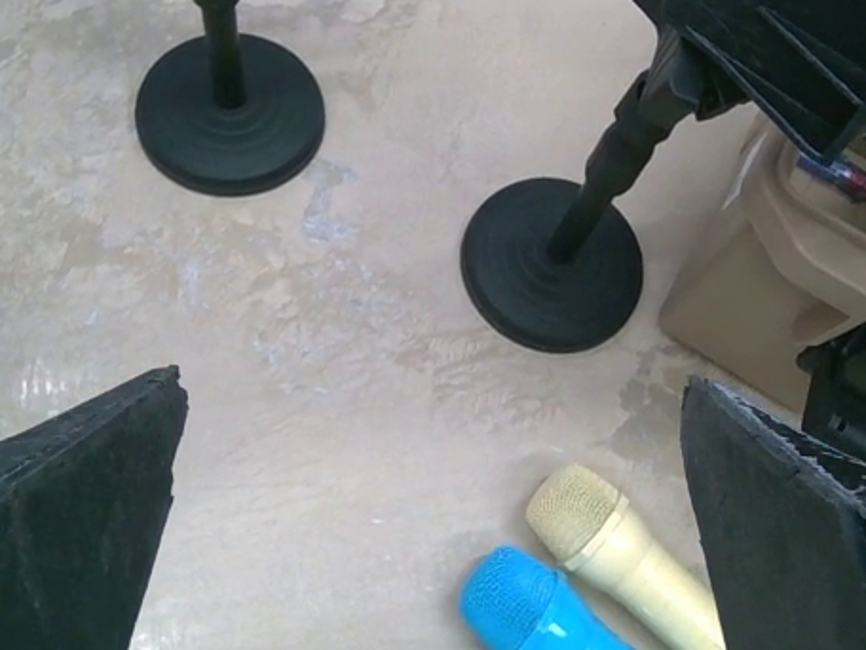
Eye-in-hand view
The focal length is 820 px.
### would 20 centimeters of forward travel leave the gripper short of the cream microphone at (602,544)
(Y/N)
N

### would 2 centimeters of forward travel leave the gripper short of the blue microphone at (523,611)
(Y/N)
Y

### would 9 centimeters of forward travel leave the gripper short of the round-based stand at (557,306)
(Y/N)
Y

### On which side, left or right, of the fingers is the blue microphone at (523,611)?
Right

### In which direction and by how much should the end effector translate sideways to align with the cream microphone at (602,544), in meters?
0.067 meters right

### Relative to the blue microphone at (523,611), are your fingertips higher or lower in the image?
Higher

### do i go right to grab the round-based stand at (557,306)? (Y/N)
Y

